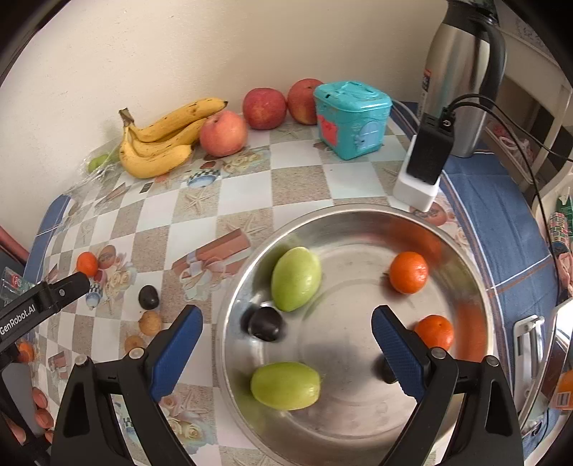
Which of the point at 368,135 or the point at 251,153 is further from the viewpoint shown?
the point at 251,153

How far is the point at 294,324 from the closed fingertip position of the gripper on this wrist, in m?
0.058

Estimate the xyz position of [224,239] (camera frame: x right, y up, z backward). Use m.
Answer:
(-0.065, 0.008, -0.228)

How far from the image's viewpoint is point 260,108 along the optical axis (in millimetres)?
281

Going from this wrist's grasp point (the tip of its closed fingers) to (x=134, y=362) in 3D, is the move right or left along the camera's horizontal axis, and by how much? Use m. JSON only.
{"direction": "left", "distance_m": 0.058}

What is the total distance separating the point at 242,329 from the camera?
16.6 cm

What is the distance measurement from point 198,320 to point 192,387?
0.111m

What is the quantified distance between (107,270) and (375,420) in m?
0.362

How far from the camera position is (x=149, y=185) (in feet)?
0.984

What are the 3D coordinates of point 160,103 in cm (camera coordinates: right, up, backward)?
(-24.9, 28.5, -31.6)

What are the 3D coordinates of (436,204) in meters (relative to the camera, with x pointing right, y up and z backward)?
(0.181, 0.050, -0.214)

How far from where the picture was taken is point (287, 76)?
0.310 m

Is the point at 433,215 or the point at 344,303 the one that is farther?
the point at 433,215

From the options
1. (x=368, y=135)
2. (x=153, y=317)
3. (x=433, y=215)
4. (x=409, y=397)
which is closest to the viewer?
(x=409, y=397)

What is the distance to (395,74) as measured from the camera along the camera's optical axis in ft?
0.954

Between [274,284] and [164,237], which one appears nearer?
[274,284]

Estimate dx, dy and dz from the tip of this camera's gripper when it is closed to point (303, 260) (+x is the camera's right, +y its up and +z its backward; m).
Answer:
(0.012, 0.025, -0.039)

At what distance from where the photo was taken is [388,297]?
17.7 centimetres

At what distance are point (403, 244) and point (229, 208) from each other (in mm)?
191

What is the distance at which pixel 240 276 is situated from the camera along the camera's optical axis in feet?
0.564

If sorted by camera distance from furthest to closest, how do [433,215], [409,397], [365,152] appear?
[365,152], [433,215], [409,397]

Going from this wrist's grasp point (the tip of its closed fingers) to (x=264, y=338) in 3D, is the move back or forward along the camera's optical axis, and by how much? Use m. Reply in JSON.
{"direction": "forward", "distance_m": 0.034}

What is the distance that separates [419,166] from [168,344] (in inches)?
9.70

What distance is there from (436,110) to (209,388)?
0.457m

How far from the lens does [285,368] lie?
0.442ft

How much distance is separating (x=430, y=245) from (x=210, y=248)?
0.721ft

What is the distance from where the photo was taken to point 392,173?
9.60 inches
